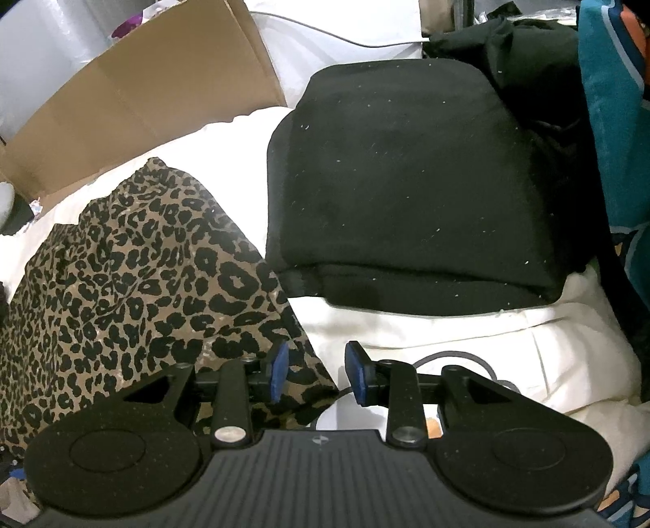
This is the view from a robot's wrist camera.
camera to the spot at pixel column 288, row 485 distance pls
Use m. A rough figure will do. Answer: Roughly 0.04 m from the viewpoint.
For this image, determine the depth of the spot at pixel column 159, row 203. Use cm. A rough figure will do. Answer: Depth: 29 cm.
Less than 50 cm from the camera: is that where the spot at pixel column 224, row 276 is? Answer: yes
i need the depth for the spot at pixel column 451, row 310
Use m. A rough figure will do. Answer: The depth is 0.18 m.
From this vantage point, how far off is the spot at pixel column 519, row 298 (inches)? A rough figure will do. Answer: Looks like 7 in.
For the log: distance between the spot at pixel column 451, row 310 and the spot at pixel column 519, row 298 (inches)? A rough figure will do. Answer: Around 2 in.
